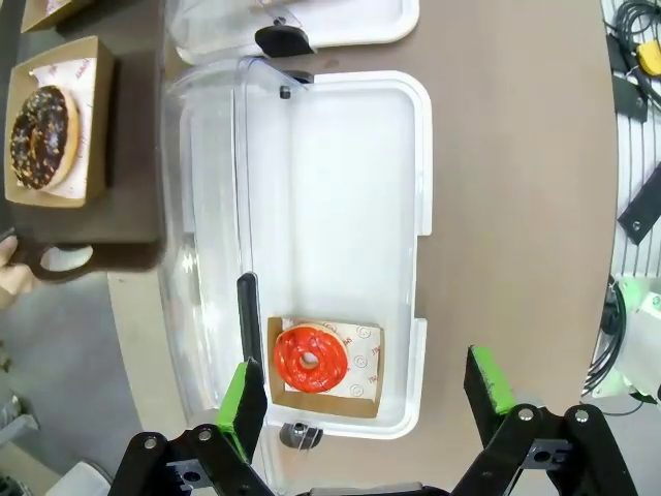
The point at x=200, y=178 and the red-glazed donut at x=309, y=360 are 26.8 cm apart.
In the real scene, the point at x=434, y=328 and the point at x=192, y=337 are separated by 32.0 cm, point to point.
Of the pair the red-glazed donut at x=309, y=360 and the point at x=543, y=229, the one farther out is the red-glazed donut at x=309, y=360.
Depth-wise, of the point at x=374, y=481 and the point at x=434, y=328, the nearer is the point at x=434, y=328.
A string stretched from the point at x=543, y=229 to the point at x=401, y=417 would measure 29.7 cm.
